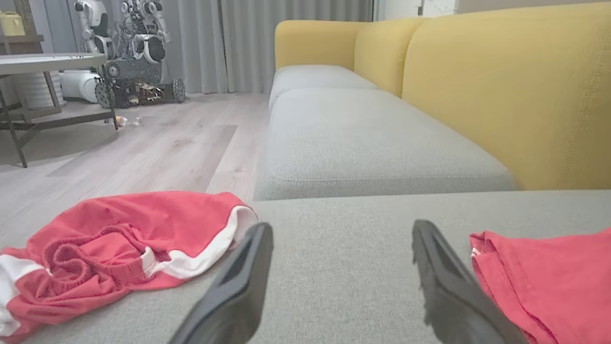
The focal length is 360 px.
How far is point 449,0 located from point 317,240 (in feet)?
6.263

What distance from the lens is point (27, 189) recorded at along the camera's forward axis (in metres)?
1.526

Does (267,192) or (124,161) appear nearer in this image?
(267,192)

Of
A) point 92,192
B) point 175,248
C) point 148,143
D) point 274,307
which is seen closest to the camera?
point 274,307

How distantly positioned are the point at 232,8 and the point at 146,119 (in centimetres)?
153.3

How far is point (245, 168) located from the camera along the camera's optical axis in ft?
5.660

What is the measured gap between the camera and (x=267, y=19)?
3.614 metres

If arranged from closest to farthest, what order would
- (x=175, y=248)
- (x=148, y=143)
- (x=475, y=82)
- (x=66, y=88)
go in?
(x=175, y=248)
(x=475, y=82)
(x=148, y=143)
(x=66, y=88)

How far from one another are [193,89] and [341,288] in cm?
374.5

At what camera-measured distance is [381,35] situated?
2053mm

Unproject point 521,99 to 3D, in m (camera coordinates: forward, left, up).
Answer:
(0.799, -0.496, 0.168)

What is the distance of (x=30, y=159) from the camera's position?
1.883m

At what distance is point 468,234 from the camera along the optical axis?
403 mm

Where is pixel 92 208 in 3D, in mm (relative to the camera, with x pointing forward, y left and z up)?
(415, 234, -41)

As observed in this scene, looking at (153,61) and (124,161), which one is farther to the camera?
(153,61)

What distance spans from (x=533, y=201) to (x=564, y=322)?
1.043 feet

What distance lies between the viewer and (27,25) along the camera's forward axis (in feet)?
9.328

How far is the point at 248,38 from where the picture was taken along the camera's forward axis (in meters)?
3.665

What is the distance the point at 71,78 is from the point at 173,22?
3.362 feet

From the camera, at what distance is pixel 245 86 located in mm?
3816

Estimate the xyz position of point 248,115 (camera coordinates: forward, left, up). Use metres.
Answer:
(2.817, 0.419, 0.418)

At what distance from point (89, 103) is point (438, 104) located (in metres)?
2.980
